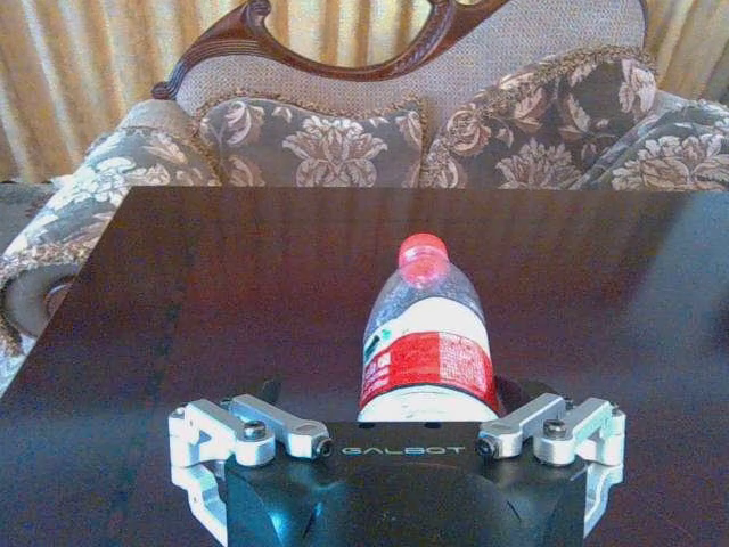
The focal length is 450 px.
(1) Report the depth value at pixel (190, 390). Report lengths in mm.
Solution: 247 mm
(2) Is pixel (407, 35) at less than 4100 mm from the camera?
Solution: yes
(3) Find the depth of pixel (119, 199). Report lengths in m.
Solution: 0.846 m
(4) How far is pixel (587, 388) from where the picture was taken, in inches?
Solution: 10.5 in
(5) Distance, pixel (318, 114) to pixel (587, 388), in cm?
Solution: 125.3 cm
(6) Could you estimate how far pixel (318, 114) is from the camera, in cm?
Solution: 135.2 cm
